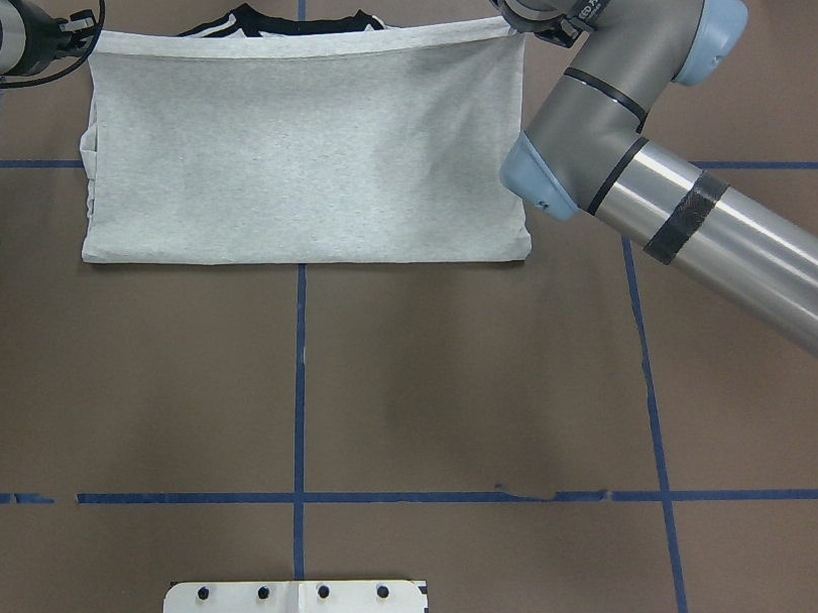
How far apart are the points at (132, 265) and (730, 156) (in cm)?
77.1
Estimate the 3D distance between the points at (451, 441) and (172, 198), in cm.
43.9
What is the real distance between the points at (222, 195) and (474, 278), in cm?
32.4
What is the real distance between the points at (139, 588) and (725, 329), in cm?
71.5
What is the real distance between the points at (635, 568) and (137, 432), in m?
0.550
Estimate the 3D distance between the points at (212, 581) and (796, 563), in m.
0.609
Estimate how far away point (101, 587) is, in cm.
72.4
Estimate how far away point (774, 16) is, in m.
0.984
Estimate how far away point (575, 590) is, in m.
0.730
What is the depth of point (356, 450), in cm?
77.7
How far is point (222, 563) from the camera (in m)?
0.733
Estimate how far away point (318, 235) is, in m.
0.851
